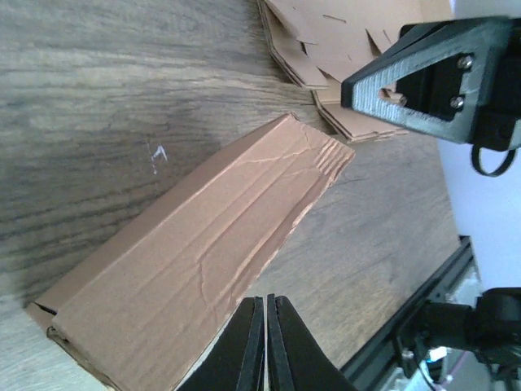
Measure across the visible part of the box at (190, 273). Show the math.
Real size ≈ 18.1 cm
Opposite edges: (81, 364), (345, 146)
Size in the image = √((345 − 81)² + (364 − 146)²) = 342 px
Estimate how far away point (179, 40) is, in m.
0.274
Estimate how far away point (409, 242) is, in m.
0.511
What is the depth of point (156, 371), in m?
0.107
